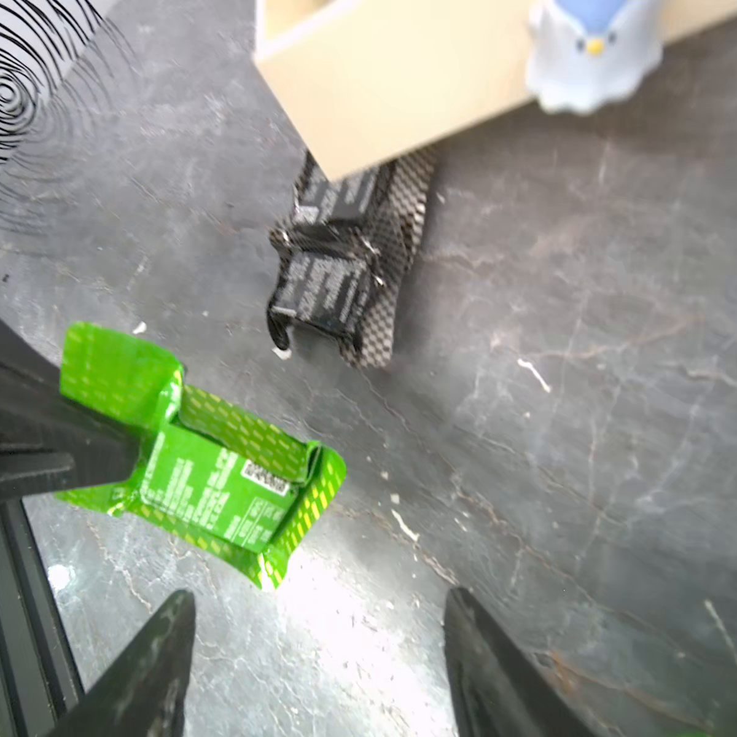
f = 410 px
Input: The black packet at (346, 239) is on the left or the right of the end effector?
Output: Right.
Input: Tell me the sideways distance I'd have to cover to line up with the bright green cookie packet at (228, 482).
Output: Left: 1.1 inches.
Input: How far does the arm still need to advance before the fingertips are even with the bright green cookie packet at (228, 482)?
Output: 1.1 inches.
